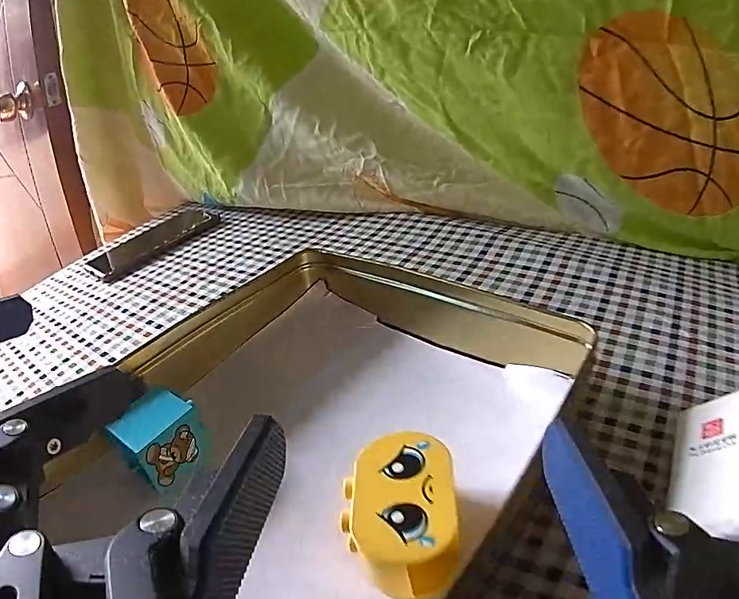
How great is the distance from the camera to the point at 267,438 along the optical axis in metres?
0.106

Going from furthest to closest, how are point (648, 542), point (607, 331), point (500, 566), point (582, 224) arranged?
point (582, 224), point (607, 331), point (500, 566), point (648, 542)

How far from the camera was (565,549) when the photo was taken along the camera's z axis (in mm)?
170

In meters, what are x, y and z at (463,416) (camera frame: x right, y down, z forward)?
(0.047, 0.060, 0.241)

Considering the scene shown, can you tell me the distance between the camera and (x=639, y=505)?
0.248 ft

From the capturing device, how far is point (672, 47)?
0.267 meters

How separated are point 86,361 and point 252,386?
0.161 meters

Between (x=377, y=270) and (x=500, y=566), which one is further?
(x=377, y=270)

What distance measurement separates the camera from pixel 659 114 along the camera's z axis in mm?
297

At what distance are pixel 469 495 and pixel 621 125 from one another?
0.944 feet

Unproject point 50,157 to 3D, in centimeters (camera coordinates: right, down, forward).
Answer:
(-51.6, -22.3, 63.9)

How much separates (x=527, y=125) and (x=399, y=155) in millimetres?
132

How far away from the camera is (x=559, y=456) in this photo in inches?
4.09

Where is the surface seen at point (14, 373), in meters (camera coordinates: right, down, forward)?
(-0.292, 0.060, 0.320)

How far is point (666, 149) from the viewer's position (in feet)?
1.010

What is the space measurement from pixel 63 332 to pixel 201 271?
0.144 m

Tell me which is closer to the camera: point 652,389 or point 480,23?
point 652,389

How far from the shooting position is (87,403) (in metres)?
0.130

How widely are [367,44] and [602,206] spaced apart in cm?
24.8

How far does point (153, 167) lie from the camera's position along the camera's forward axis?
24.12 inches

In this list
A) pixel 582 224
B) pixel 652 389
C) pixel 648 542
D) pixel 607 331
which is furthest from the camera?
pixel 582 224

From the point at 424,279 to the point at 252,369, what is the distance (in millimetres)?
114

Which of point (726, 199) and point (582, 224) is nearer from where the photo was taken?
point (726, 199)
